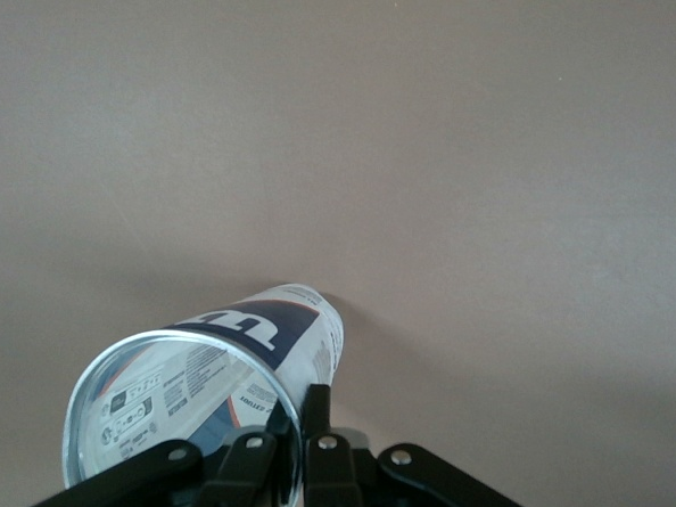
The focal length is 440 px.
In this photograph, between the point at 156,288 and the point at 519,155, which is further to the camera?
the point at 156,288

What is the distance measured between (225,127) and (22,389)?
283 mm

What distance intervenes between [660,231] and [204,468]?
0.334m

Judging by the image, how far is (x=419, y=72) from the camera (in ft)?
1.077

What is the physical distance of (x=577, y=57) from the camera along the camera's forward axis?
0.316 m

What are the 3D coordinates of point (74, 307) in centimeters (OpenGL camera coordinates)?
(-22.0, -4.5, -36.2)

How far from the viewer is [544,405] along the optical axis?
31.9 cm

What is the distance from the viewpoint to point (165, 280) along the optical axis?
1.156 feet

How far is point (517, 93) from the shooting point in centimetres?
32.0

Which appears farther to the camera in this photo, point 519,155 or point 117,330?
point 117,330

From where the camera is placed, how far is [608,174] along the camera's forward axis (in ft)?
1.028

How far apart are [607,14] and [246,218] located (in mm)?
298

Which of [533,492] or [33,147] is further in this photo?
[33,147]

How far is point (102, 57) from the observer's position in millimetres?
357

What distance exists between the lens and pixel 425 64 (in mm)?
328

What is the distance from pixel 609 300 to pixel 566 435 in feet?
0.336

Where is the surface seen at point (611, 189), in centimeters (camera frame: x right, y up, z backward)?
(19.4, 4.5, -31.3)
